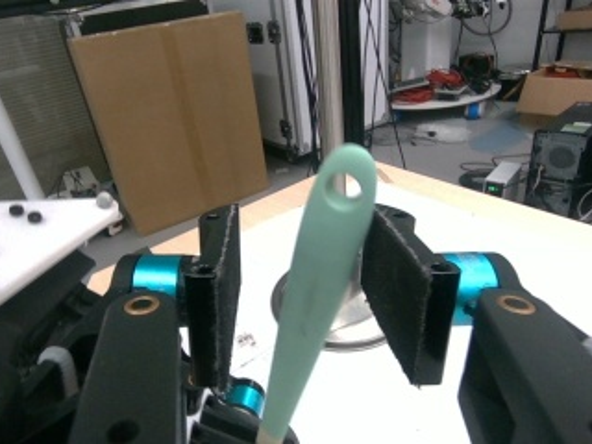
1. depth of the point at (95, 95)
142.2 cm
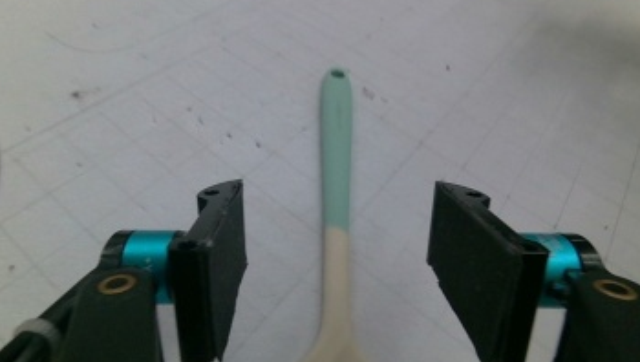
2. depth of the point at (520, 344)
7.5 cm
